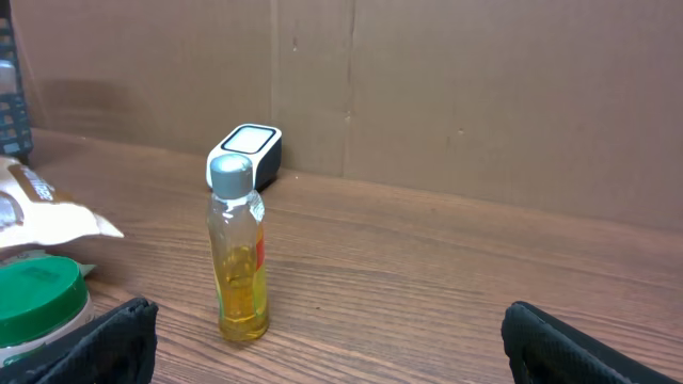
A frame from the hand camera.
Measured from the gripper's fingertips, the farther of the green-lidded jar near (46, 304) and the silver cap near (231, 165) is the green-lidded jar.
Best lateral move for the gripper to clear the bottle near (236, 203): right.
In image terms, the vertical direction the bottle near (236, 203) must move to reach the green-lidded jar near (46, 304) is down.
